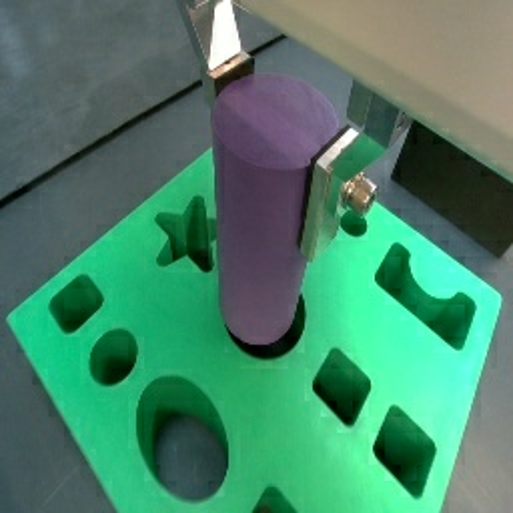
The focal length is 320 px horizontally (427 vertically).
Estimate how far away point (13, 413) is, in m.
0.21
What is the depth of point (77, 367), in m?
0.17
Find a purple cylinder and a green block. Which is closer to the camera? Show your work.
Purple cylinder: at (267, 131), depth ≈ 11.6 cm
Green block: at (369, 409), depth ≈ 17.2 cm
Compare the depths: 11.6 < 17.2
Answer: purple cylinder
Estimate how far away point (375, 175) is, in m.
0.34
